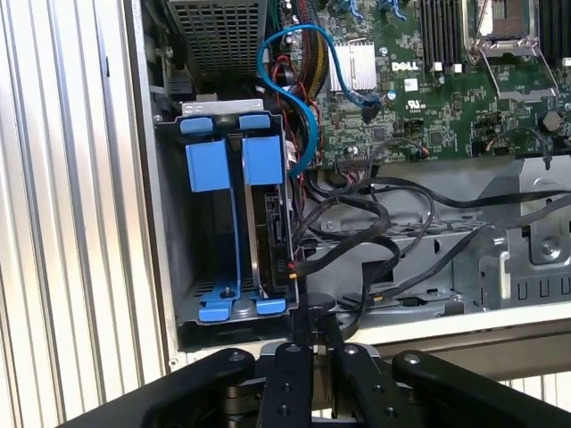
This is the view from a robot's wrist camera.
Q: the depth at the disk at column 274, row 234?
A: approximately 20.4 cm
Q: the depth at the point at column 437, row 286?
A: approximately 27.4 cm
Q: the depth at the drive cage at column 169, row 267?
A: approximately 18.8 cm
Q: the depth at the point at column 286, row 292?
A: approximately 20.4 cm
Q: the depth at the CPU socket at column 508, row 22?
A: approximately 35.0 cm
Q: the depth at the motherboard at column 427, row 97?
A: approximately 34.7 cm
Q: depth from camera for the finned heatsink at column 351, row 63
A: approximately 33.1 cm
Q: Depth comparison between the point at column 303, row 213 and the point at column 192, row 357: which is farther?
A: the point at column 303, row 213
